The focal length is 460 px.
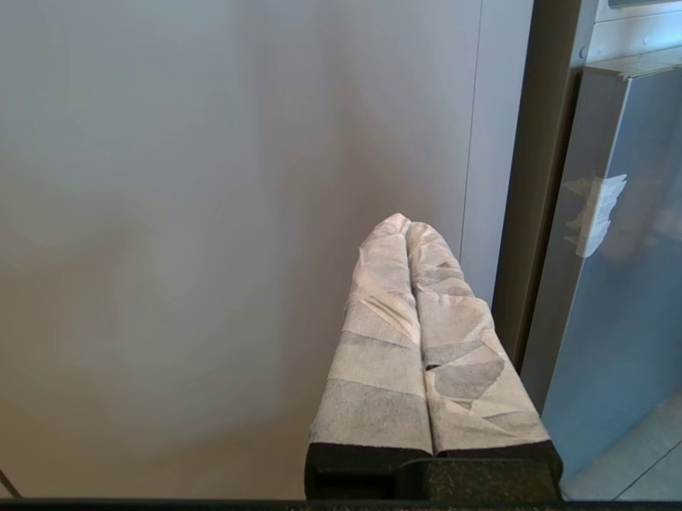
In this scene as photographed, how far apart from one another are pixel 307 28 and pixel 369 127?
95 millimetres

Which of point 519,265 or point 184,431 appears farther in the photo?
point 519,265

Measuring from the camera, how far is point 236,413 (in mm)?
465

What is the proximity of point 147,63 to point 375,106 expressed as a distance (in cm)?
17.6

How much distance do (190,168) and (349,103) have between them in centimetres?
13.5

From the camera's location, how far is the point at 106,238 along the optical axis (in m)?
0.324

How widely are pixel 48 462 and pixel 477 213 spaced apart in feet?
1.539

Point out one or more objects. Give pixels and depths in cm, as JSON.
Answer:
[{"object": "white cabinet panel", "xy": [158, 213], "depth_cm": 33.5}]

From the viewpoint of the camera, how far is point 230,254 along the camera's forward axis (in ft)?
1.243

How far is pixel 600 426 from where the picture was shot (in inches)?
32.49

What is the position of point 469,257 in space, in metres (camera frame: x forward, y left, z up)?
(0.548, -0.155, -0.002)

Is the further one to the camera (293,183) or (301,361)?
(301,361)

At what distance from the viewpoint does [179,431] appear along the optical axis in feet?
1.433

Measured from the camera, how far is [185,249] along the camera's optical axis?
14.08 inches

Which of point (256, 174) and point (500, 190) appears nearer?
point (256, 174)

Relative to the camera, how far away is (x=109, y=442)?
0.403m

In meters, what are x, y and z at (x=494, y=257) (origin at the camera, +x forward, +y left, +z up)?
(0.575, -0.194, -0.002)

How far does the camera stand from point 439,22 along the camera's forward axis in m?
0.381
